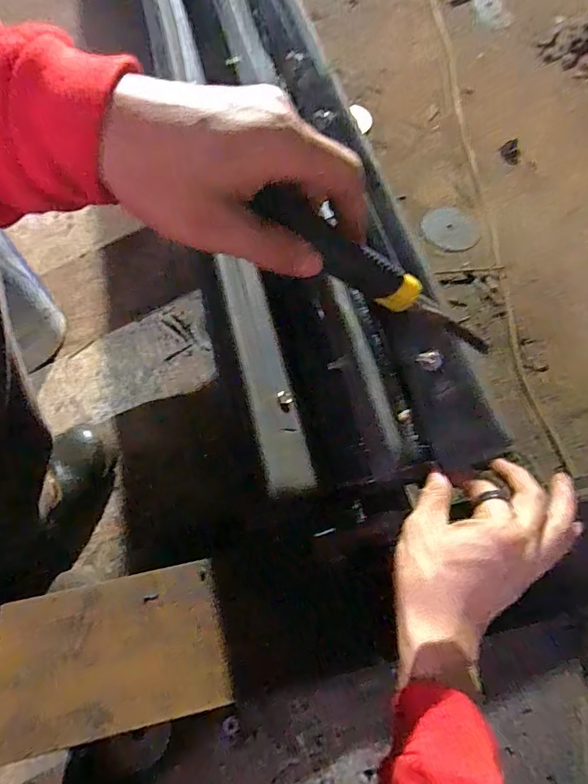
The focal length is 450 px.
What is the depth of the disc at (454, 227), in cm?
80.2
